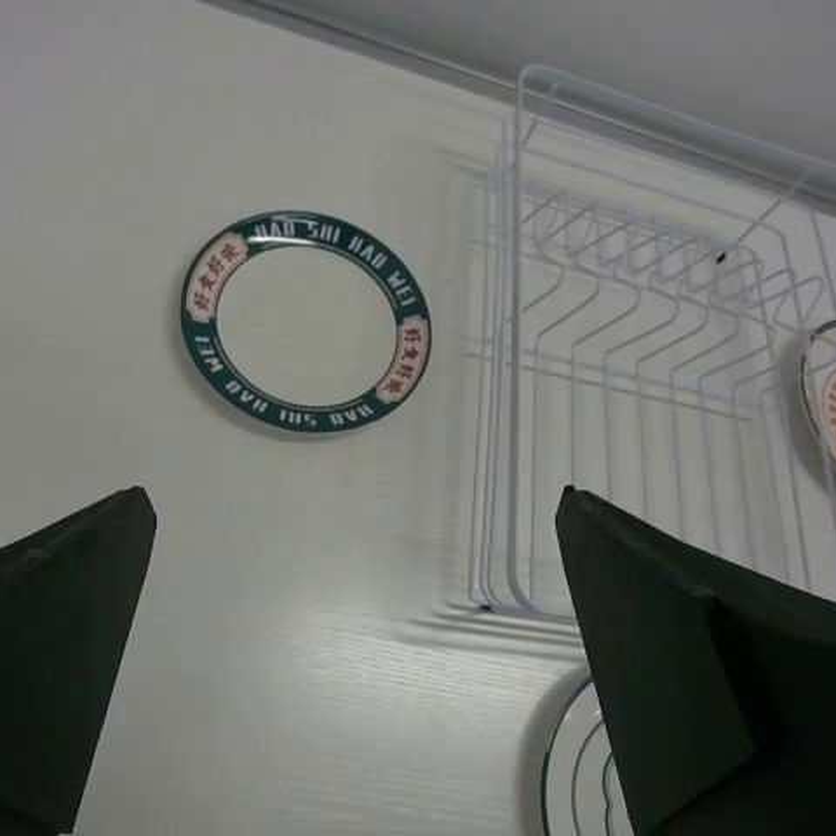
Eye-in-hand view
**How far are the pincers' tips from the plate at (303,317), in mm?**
364 millimetres.

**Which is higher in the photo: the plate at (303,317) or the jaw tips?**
The plate at (303,317).

